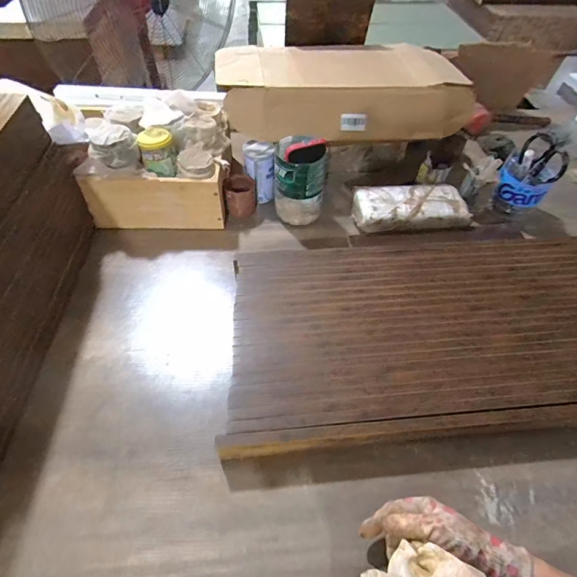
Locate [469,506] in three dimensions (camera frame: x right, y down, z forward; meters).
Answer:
(0.242, 0.291, 0.485)

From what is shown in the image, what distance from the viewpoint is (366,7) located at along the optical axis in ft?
2.883

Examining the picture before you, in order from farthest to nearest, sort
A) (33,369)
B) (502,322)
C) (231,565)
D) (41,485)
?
(502,322), (33,369), (41,485), (231,565)

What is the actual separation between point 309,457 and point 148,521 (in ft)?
0.727

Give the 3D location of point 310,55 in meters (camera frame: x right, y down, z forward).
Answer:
(0.055, -0.585, 0.912)

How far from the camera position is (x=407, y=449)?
52.8cm

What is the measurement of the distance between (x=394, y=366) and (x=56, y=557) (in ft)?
1.624

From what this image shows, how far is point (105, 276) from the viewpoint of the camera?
2.351ft

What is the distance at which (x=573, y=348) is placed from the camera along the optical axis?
576 mm

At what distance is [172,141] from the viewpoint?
70.2cm

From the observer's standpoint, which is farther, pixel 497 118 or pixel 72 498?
pixel 497 118

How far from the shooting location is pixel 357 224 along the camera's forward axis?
0.793 meters

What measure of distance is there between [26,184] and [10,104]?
0.114 m

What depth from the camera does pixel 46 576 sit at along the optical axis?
0.428m

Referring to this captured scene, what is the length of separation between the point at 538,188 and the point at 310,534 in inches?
32.02

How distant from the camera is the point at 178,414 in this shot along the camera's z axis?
554 millimetres

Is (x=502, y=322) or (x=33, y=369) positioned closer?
(x=33, y=369)

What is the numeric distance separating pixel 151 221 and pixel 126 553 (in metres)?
0.566

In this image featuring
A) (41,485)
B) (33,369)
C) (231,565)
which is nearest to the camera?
(231,565)

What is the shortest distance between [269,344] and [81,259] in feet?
1.391

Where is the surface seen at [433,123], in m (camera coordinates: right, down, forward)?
(0.338, -0.387, 0.850)

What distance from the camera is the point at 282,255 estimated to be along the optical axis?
0.674m

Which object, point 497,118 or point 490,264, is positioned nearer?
point 490,264
